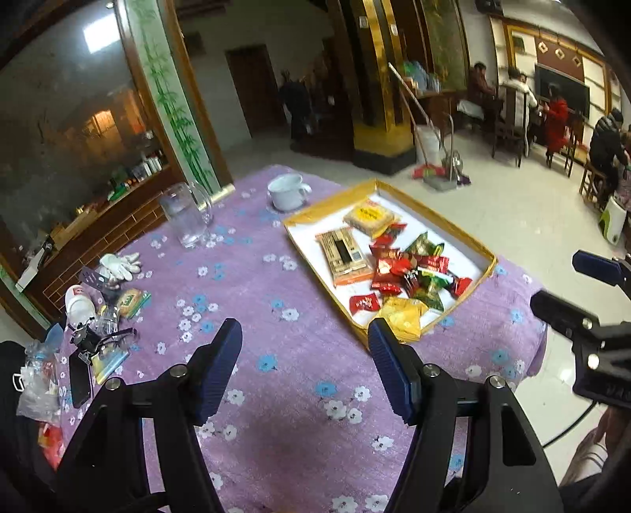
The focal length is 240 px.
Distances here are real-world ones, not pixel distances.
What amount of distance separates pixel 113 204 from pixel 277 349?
3.828 ft

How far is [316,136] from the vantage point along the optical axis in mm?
3106

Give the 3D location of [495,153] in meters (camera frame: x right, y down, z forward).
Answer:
(2.492, -1.363, 2.198)

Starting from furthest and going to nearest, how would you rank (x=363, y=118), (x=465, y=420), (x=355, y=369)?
(x=363, y=118) → (x=355, y=369) → (x=465, y=420)

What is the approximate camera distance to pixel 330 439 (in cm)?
21.2

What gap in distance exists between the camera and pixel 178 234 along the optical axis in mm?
526

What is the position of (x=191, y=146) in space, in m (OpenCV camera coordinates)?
(-0.661, -0.667, 1.224)

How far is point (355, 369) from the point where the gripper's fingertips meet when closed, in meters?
0.184

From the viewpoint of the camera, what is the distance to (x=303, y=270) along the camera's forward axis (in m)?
0.419

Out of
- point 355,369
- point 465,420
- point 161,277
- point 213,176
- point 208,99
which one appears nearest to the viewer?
point 465,420

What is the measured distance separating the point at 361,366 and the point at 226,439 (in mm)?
193

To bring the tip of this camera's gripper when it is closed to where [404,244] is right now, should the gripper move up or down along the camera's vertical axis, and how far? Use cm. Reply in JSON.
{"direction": "up", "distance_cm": 6.0}

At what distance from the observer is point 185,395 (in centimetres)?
6.5

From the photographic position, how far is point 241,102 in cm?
406.9

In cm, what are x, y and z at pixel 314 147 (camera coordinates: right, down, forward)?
(15.3, -149.0, 303.2)

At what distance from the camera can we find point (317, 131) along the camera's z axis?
3.129 m

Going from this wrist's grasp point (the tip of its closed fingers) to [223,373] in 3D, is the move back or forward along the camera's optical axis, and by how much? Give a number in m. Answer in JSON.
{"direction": "back", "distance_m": 0.045}

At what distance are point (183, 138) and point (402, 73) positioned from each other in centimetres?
194.1

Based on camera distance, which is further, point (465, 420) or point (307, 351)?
point (307, 351)

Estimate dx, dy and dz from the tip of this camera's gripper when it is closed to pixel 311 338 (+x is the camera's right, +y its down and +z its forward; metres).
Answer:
(0.011, 0.074, 0.189)

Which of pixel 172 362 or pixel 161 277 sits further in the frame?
pixel 161 277

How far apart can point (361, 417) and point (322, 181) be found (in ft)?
1.930

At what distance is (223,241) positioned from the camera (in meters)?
0.547

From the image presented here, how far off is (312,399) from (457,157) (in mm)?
2525

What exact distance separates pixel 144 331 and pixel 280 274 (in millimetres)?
292

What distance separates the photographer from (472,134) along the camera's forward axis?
109.02 inches

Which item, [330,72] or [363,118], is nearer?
[363,118]
